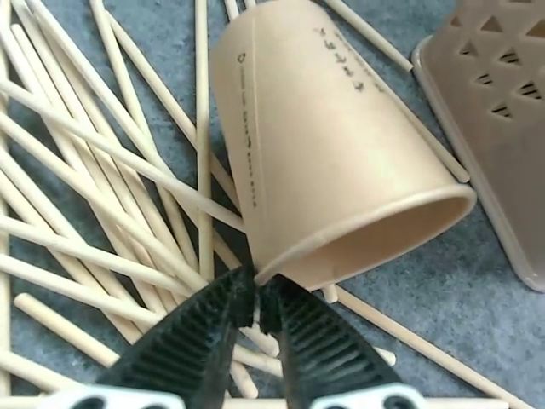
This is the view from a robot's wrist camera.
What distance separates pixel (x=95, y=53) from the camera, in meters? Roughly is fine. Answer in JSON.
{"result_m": 0.18}
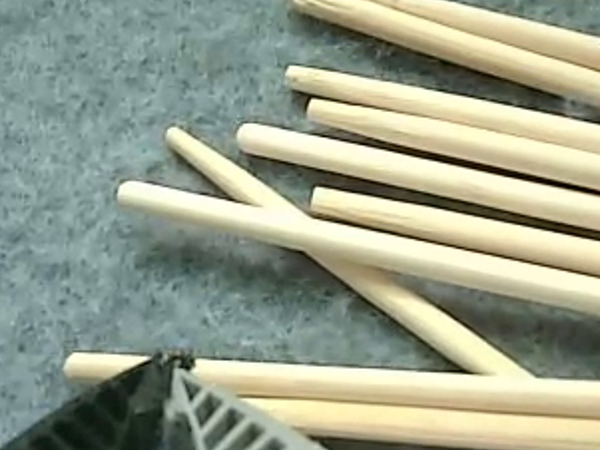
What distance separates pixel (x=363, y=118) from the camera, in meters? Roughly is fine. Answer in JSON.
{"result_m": 0.16}
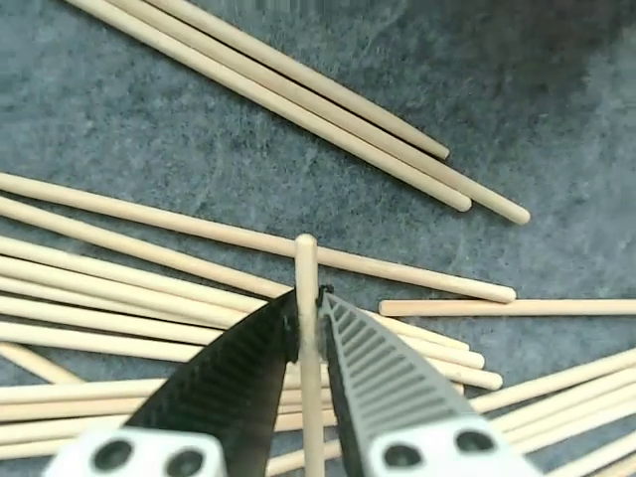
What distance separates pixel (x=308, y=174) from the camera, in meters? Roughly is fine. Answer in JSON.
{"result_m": 0.15}
